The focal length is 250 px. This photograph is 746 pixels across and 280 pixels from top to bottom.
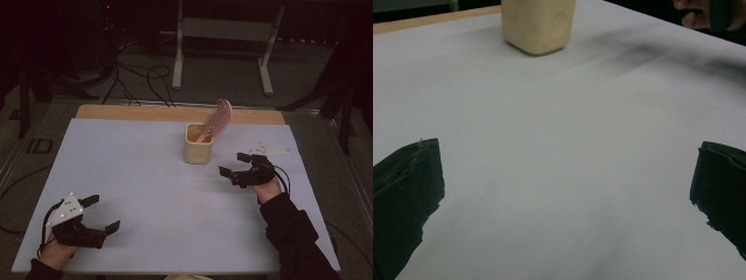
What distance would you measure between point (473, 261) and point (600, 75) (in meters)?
0.273

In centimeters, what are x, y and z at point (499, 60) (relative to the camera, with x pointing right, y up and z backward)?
(-8.1, 10.7, -33.4)

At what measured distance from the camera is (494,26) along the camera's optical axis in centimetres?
42.5

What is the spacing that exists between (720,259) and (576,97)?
0.196 meters

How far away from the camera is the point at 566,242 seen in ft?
0.535

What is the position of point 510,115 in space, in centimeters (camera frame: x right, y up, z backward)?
(-4.9, 2.5, -25.1)

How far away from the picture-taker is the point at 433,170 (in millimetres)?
78

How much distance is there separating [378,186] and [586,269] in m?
0.130

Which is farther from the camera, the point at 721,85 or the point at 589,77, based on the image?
the point at 721,85

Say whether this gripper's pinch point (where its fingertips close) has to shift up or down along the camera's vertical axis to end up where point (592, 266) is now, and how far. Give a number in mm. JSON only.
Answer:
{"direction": "down", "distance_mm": 69}

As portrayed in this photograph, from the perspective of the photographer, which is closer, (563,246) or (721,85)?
(563,246)

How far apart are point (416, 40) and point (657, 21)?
486 millimetres

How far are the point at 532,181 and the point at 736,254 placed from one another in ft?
0.484

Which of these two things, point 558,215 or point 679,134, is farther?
point 679,134

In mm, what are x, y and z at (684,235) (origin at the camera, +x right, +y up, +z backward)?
(87, -66, -181)

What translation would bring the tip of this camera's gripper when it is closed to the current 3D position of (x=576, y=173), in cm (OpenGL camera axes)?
(1.1, -1.9, -9.3)

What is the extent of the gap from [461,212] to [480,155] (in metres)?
0.054

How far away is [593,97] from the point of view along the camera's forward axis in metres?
0.298

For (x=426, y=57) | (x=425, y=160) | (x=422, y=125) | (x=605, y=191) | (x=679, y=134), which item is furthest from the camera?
(x=426, y=57)

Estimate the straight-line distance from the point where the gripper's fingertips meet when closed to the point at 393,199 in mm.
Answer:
69

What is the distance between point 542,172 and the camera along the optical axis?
0.203 meters

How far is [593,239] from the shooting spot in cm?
16.7

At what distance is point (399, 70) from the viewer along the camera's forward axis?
28.2 cm

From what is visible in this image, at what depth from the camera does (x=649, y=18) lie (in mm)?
578

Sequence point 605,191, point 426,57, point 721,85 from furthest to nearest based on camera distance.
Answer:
point 721,85
point 426,57
point 605,191

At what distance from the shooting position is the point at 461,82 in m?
0.282

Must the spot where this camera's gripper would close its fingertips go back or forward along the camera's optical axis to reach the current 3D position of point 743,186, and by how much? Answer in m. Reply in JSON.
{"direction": "back", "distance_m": 0.042}
